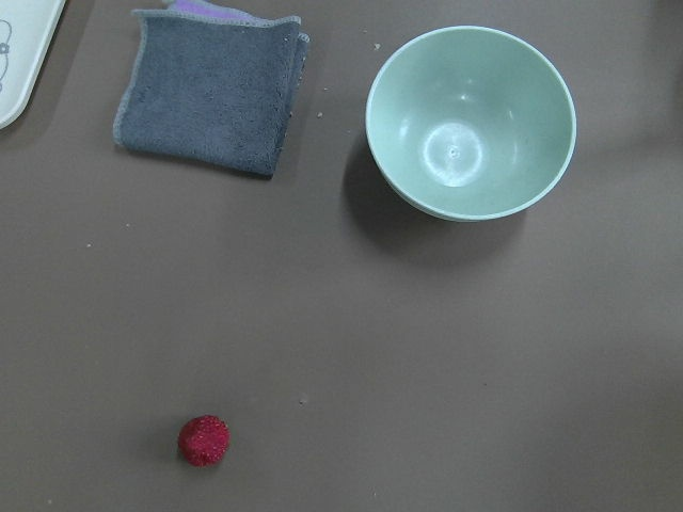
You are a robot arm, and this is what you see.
From the camera's point of view, is the surface at 253,170 more than 600mm away? No.
Depth estimate for the strawberry at 203,440, please. Answer in millimetres. The camera is 308mm from the strawberry at 203,440.
Less than 270mm from the camera: is that where the surface at 255,383 is? No.
